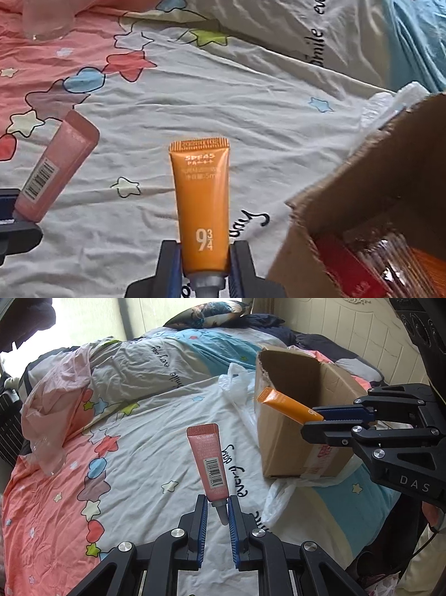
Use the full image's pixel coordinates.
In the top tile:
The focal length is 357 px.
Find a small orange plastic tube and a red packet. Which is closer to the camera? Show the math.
Small orange plastic tube: pixel (201, 205), depth ≈ 12.3 cm
Red packet: pixel (353, 278), depth ≈ 23.9 cm
Comparison: 12.3 < 23.9
Answer: small orange plastic tube
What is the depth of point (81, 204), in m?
0.348
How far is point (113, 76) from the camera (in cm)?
48.5
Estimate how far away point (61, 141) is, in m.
0.162
